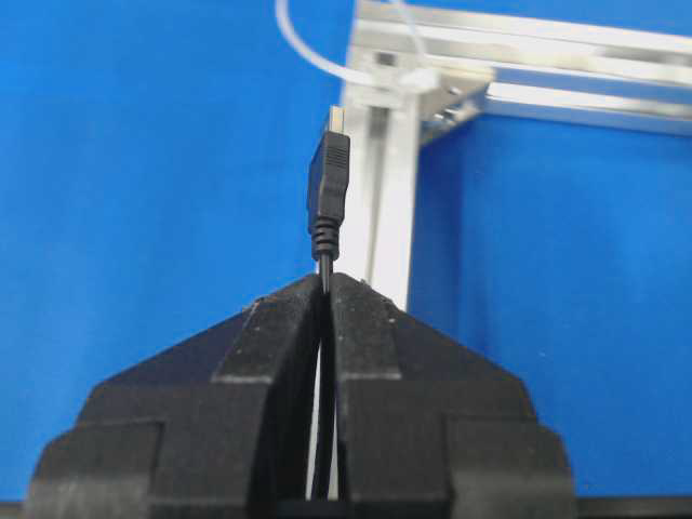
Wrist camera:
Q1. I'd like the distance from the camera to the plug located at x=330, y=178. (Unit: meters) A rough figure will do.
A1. 0.17 meters

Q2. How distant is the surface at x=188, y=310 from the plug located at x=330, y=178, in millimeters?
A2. 100 millimeters

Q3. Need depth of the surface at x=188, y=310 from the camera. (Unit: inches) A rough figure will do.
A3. 10 inches

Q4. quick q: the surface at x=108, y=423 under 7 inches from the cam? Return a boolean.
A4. true

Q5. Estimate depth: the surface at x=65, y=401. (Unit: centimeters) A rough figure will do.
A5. 23 centimeters

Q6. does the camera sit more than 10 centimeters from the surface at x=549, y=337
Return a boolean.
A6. true

